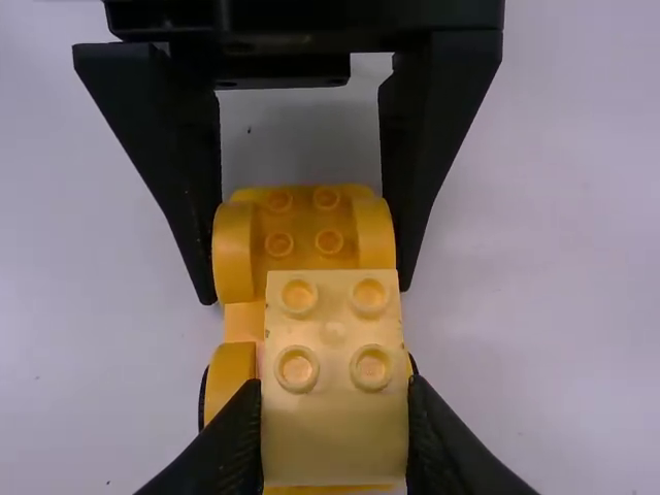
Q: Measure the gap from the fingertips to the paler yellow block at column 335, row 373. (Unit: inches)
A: The paler yellow block at column 335, row 373 is 0.4 inches away.
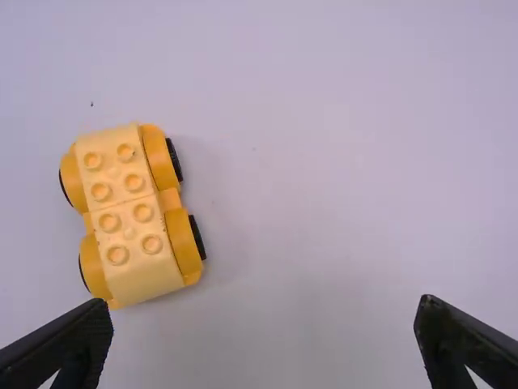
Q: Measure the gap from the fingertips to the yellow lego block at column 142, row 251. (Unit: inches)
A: The yellow lego block at column 142, row 251 is 3.1 inches away.
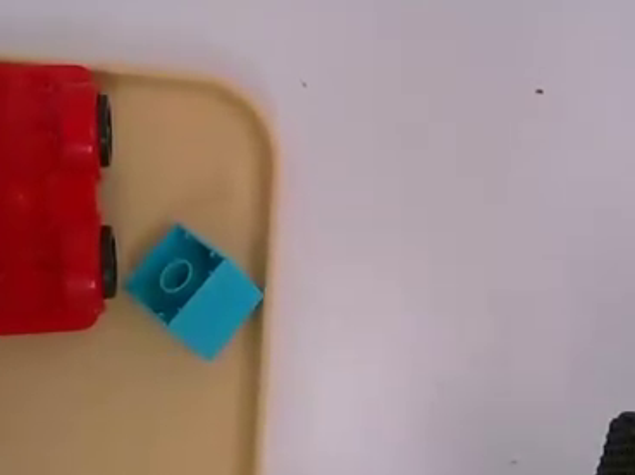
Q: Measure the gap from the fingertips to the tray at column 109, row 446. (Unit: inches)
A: The tray at column 109, row 446 is 7.0 inches away.
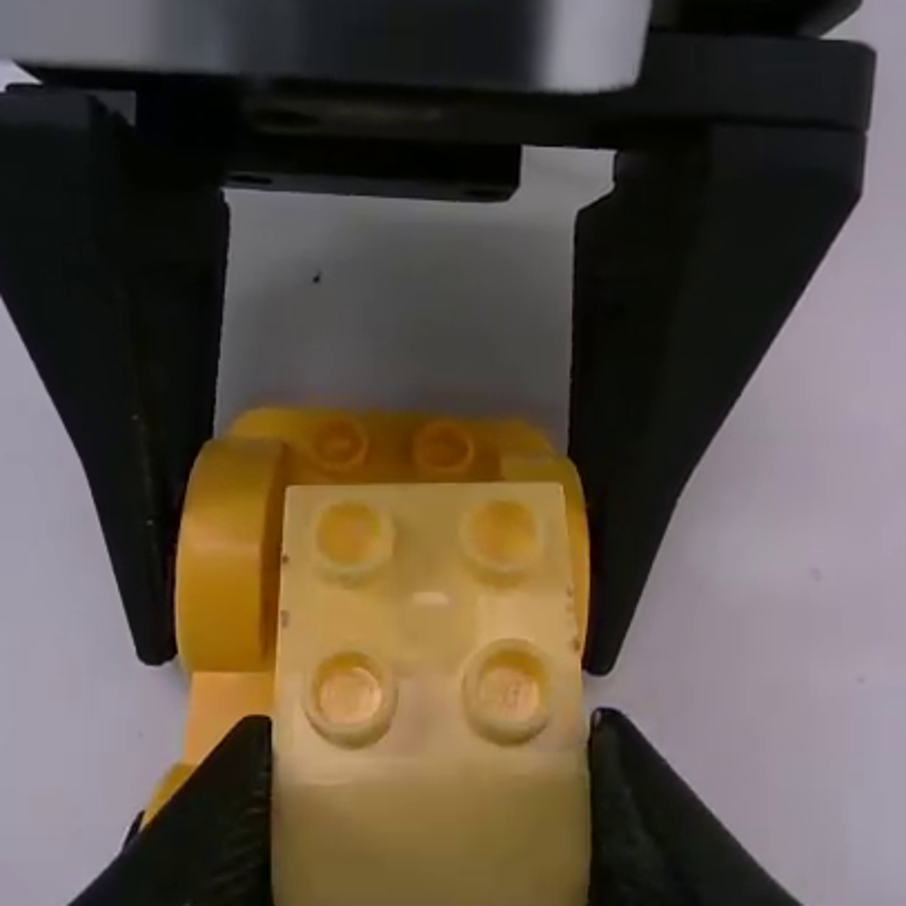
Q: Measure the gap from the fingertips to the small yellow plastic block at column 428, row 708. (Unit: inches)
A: The small yellow plastic block at column 428, row 708 is 0.3 inches away.
